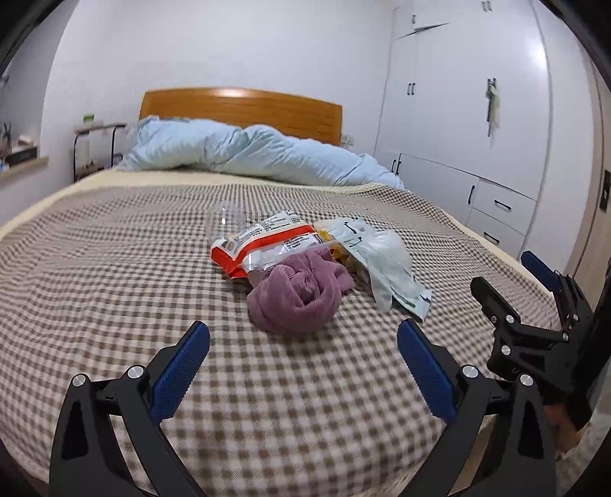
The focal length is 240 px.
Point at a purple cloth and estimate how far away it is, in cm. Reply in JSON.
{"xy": [298, 299], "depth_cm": 17.4}
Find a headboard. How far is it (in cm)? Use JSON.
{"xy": [296, 116], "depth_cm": 174.3}
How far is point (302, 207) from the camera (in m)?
0.615
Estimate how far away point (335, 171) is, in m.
0.918
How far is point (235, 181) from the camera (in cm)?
83.4
